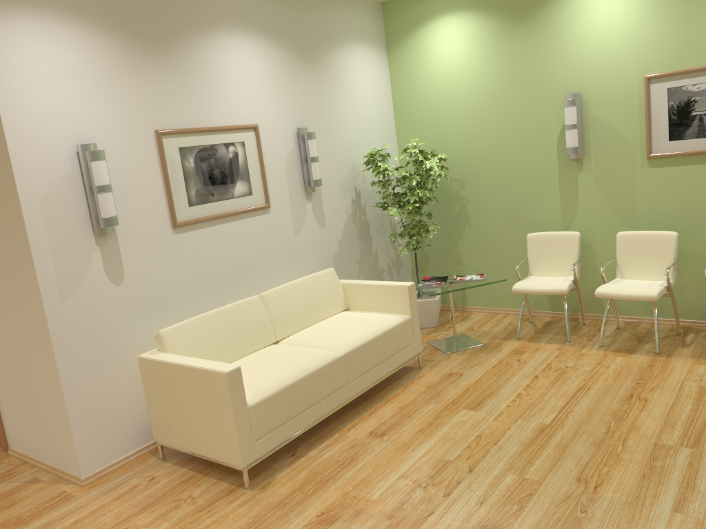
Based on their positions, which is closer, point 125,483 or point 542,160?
point 125,483

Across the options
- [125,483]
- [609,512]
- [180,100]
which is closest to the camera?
[609,512]

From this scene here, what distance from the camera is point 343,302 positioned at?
5337mm

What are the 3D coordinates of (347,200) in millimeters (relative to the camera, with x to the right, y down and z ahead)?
(-51, -636, 6032)

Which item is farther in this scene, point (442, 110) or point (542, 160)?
point (442, 110)

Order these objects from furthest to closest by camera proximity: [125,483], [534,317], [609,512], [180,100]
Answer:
1. [534,317]
2. [180,100]
3. [125,483]
4. [609,512]

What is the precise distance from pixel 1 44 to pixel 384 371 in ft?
10.8

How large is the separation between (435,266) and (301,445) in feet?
10.6

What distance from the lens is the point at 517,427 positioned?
155 inches

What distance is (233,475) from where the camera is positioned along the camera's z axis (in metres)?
3.78

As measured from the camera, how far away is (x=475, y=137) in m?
6.16

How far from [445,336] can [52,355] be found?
349cm

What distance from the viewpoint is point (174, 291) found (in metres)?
4.42

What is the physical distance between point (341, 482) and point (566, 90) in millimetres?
4008

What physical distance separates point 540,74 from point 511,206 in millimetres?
1278

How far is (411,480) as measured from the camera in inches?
137

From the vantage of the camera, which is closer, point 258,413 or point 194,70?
point 258,413

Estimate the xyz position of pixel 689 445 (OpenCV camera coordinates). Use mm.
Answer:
(1914, 1028, 3475)

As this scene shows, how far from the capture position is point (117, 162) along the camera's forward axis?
160 inches

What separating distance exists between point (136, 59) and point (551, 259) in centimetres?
394

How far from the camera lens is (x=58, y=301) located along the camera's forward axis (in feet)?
12.3

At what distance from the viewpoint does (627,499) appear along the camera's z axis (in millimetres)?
3063

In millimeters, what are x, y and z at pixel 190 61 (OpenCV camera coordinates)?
(-1197, -1497, 4507)
